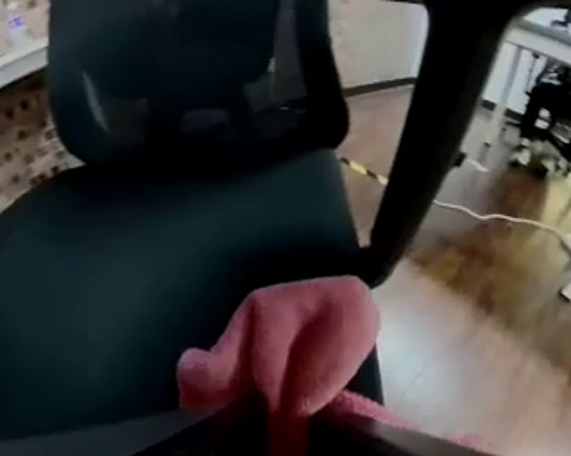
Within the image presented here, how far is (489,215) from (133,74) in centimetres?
135.0

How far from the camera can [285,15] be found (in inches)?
11.16

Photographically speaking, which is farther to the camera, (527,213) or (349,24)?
(349,24)

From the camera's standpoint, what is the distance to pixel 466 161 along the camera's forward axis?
1.430m

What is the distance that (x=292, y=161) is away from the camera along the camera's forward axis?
351 mm

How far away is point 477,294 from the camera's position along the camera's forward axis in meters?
0.755

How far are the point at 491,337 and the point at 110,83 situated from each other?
3.487ft

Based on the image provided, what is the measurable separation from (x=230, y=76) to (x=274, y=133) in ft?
0.319

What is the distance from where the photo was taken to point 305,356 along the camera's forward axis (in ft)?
0.330

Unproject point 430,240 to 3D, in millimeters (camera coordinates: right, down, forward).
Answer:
(547, 38, 948)

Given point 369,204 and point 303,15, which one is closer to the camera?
point 303,15

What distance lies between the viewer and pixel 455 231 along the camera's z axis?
980mm

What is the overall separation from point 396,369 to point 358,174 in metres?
0.944

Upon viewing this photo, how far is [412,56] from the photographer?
102.27 inches

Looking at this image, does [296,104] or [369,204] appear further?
[369,204]

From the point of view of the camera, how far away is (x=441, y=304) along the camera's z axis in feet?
2.424

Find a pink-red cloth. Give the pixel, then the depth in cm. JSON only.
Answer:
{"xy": [285, 344], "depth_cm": 10.4}

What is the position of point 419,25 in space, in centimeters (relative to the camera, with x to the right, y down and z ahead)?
(138.6, -218.6, 239.5)
